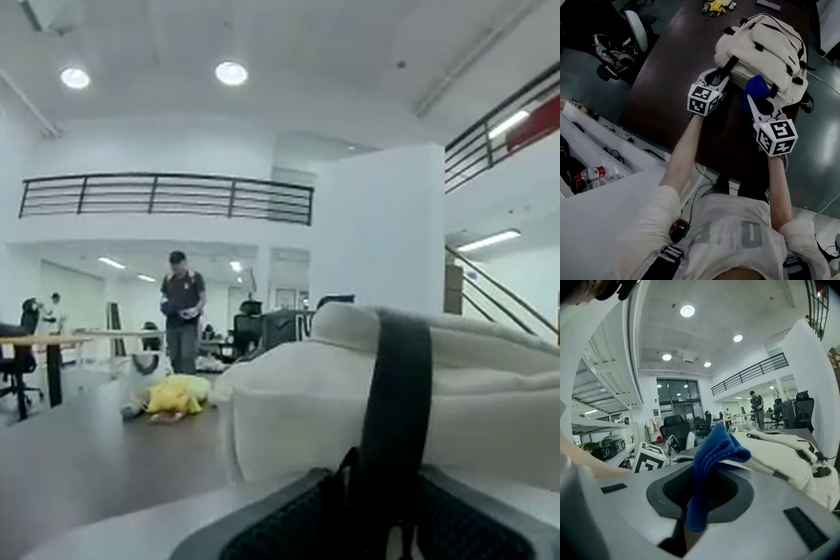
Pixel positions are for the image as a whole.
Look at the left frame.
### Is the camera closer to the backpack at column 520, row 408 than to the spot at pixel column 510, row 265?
yep

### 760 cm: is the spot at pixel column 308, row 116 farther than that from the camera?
nope

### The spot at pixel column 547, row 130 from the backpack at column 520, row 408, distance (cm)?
about 352 cm

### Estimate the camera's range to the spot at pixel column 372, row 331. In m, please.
about 0.12 m

